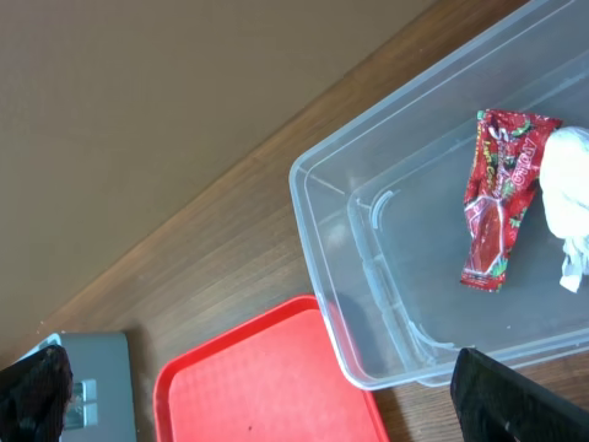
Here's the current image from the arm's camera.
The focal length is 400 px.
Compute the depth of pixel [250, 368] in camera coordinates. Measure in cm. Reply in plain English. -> Estimated at 44cm.
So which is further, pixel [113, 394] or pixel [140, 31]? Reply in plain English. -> The more distant is pixel [113, 394].
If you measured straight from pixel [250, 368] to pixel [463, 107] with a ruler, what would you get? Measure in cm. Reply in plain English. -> Around 33cm.
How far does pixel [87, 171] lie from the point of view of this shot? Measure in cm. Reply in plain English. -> It's about 46cm away.
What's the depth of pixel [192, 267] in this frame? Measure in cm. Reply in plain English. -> Looks like 54cm.
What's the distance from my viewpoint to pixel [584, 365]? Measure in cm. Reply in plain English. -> Looks like 28cm.
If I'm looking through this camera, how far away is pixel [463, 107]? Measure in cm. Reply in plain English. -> It's 33cm away.
